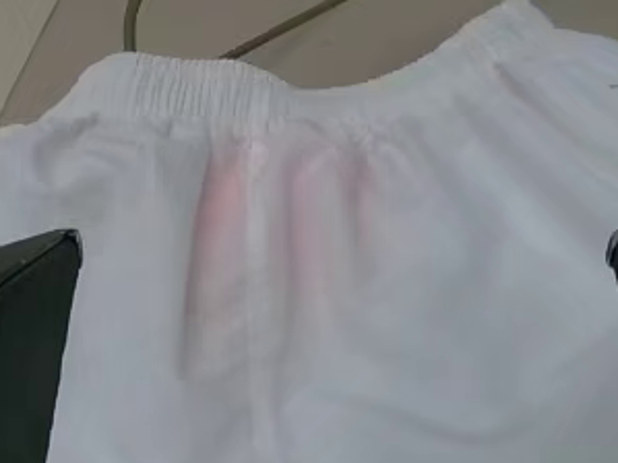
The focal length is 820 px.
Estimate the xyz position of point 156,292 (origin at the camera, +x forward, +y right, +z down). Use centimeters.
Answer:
(28.5, -5.4, 2.1)

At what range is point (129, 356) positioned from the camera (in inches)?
10.87

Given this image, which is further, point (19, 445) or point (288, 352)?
point (288, 352)

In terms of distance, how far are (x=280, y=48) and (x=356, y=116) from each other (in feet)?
0.321

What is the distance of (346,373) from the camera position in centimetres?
26.6

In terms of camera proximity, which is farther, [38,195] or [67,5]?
[67,5]

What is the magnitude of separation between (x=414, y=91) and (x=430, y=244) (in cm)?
8.3

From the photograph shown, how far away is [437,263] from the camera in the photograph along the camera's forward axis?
0.287 metres

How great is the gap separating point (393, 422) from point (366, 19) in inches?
9.12

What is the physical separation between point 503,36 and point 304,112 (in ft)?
0.298

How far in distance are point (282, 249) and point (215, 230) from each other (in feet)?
0.085

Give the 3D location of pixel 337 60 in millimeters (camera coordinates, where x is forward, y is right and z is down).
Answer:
(397, 13, -83)

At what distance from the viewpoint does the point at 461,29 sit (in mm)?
355

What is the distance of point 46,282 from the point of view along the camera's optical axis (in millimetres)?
91

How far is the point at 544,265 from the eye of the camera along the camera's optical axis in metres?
0.277

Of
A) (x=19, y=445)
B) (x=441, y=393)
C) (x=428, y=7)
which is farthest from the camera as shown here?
(x=428, y=7)

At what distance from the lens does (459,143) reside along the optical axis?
32.0cm

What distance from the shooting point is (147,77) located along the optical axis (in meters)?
0.326

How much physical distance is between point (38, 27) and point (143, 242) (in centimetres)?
27.4

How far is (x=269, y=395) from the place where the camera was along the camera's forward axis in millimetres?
265

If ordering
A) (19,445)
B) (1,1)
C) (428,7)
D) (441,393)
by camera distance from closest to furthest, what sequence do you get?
(19,445)
(441,393)
(428,7)
(1,1)

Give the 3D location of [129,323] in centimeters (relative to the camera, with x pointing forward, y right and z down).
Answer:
(28.1, -6.2, 3.2)

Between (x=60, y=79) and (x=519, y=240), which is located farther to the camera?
(x=60, y=79)
